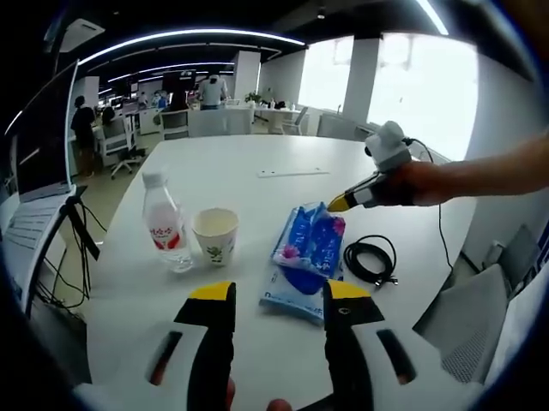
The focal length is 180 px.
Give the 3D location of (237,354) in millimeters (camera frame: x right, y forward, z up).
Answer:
(-55, 168, -191)

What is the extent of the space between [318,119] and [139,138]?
16.377ft

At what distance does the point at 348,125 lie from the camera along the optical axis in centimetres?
219.6

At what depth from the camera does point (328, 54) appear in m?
3.01

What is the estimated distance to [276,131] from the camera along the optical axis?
348.4 cm

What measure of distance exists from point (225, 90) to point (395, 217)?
2.97m

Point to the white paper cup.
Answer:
[215, 235]

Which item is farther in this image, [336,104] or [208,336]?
[336,104]

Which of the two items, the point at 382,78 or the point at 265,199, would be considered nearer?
the point at 265,199

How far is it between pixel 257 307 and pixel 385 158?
0.30 meters

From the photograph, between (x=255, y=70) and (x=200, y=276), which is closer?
(x=200, y=276)

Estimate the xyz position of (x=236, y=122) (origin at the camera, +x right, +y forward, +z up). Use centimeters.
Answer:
(-30.3, 113.4, 57.2)

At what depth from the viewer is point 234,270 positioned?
28.4 cm

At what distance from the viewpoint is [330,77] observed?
3.22 meters

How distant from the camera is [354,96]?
2.69 m

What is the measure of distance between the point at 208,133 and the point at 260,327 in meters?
1.16

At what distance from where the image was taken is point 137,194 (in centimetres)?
41.6

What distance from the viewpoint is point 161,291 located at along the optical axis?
217 millimetres
